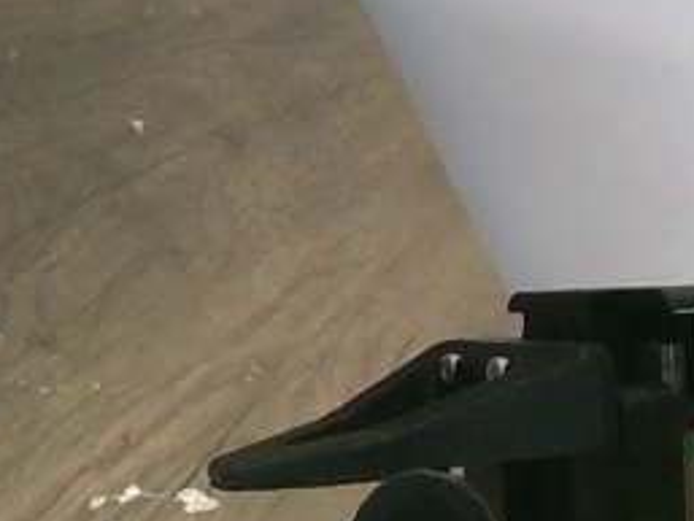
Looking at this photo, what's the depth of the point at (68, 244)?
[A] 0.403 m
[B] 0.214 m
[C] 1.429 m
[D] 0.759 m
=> [A]
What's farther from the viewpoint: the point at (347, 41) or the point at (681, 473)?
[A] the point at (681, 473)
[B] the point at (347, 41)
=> [B]
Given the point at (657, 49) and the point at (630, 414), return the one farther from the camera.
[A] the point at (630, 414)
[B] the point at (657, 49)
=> [B]
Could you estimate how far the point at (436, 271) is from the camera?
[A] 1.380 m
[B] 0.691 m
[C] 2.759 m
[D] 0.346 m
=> [B]
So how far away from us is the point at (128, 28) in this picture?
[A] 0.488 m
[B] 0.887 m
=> [A]
